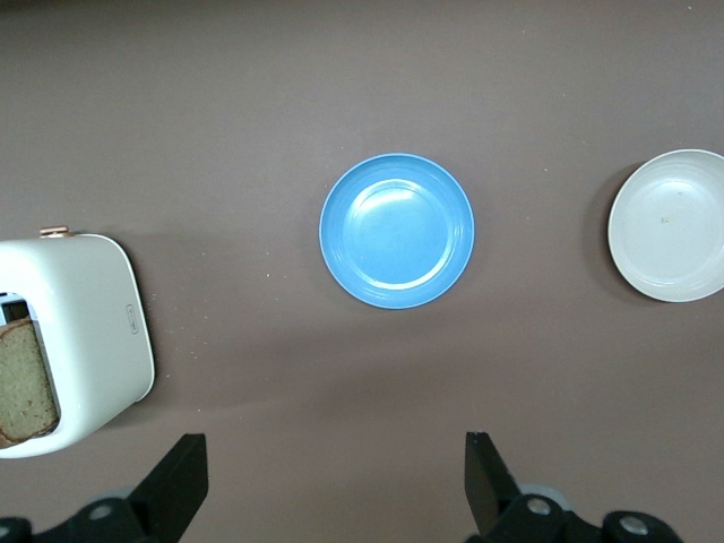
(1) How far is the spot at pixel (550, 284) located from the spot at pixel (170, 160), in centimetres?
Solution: about 53.2 cm
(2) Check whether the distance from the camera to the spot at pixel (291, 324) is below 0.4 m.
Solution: nope
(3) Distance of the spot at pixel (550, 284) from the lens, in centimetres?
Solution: about 59.2 cm
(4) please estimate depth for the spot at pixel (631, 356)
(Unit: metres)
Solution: about 0.604 m
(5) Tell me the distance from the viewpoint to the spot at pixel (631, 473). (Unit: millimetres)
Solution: about 622 mm
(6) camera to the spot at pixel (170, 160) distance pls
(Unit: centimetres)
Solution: about 57.0 cm
